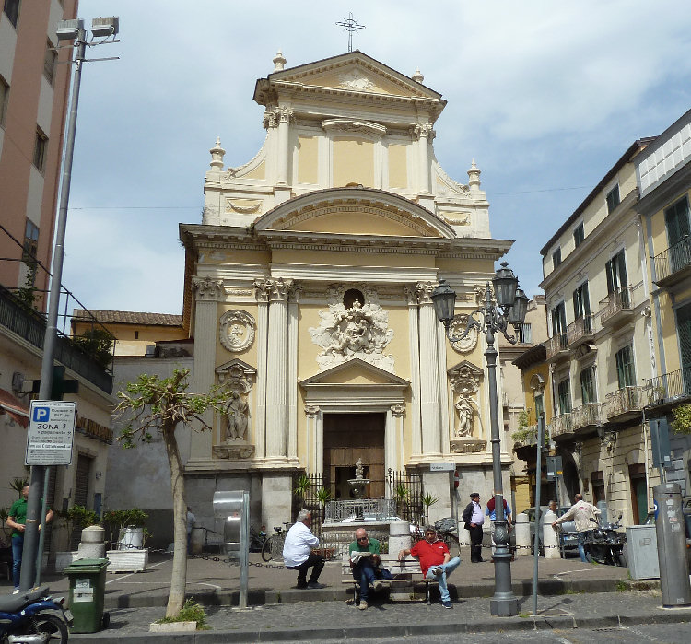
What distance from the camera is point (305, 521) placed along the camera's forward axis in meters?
13.6

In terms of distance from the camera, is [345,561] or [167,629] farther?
[345,561]

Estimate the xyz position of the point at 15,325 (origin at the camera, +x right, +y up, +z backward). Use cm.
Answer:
(-667, -7, -1523)

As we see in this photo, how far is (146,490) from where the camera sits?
984 inches

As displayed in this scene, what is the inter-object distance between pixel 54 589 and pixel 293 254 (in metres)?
14.6

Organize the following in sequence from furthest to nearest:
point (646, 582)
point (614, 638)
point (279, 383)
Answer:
1. point (279, 383)
2. point (646, 582)
3. point (614, 638)

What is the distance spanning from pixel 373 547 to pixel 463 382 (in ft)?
45.3

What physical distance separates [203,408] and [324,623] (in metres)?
3.46

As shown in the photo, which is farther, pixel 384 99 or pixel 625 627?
pixel 384 99

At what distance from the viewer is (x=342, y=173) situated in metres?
26.9

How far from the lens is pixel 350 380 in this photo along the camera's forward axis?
2514cm

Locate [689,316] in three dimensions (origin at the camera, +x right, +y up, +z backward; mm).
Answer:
(9846, 158, -21594)

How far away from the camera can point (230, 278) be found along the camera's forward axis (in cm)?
2531

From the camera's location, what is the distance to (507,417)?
37250 mm

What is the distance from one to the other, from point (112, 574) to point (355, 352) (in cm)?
1174

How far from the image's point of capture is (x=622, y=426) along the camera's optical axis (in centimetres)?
2538

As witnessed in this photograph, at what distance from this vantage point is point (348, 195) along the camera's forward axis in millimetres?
25531

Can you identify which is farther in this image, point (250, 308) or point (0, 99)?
point (250, 308)

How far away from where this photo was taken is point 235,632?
384 inches

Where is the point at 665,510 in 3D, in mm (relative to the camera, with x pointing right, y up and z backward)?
(4673, -2757, -11016)

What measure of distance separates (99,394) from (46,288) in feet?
12.1

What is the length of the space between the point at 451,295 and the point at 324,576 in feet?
20.3

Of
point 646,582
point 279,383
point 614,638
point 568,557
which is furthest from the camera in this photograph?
point 279,383
